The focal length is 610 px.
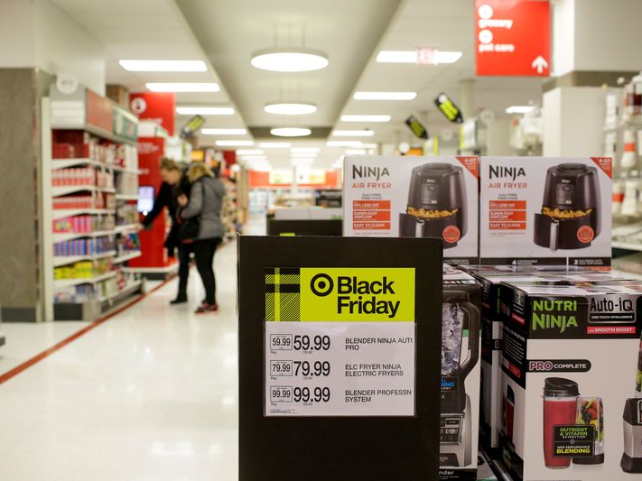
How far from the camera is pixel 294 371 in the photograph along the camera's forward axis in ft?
3.81

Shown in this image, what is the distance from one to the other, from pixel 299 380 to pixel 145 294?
776cm

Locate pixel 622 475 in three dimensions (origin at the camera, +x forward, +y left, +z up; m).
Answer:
(1.24, -0.62, -0.48)

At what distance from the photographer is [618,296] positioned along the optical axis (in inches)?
48.3

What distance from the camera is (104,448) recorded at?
10.6 feet

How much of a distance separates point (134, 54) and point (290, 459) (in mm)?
8587

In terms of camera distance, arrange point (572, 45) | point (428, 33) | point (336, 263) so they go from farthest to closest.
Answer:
point (428, 33)
point (572, 45)
point (336, 263)

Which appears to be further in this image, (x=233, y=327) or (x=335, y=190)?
(x=335, y=190)

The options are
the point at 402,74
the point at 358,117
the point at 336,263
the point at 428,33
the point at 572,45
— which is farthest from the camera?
the point at 358,117

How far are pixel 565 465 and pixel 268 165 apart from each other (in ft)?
115

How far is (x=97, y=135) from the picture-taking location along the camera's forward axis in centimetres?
759

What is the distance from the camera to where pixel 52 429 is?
3496mm

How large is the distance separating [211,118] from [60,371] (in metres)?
11.4

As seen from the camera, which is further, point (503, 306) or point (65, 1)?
point (65, 1)

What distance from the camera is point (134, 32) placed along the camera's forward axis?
299 inches

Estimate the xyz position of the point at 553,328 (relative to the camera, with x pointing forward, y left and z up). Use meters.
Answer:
(1.21, -0.46, -0.18)

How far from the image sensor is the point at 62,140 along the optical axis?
22.5ft

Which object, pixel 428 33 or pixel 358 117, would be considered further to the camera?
pixel 358 117

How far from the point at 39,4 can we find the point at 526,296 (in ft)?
21.8

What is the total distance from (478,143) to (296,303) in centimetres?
906

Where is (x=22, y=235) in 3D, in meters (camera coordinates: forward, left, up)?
(6.45, 3.15, 0.06)

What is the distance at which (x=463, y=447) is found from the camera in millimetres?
1306

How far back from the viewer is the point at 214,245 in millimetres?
7092
